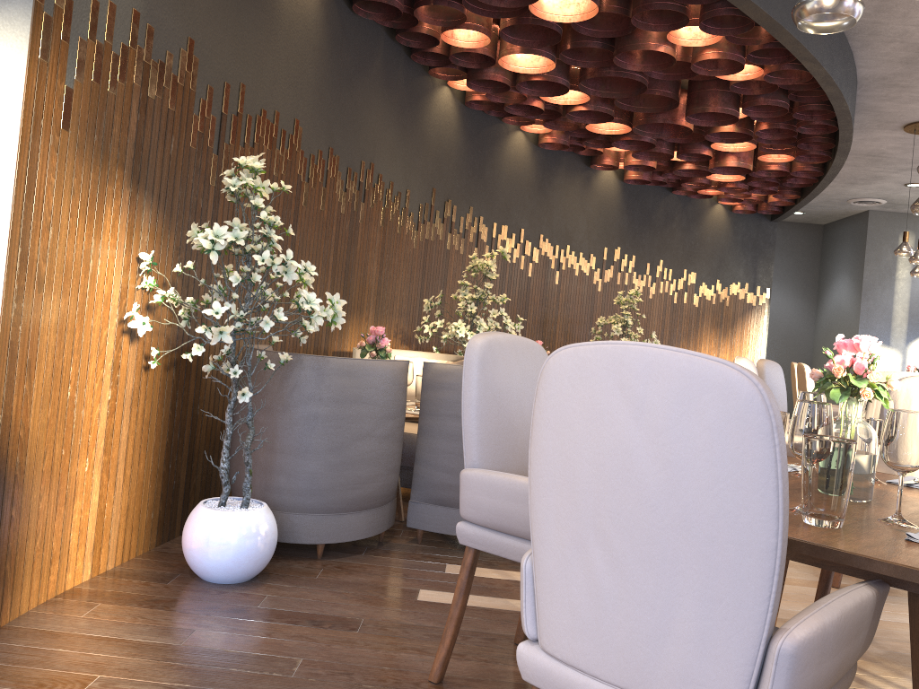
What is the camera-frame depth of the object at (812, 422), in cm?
173.2
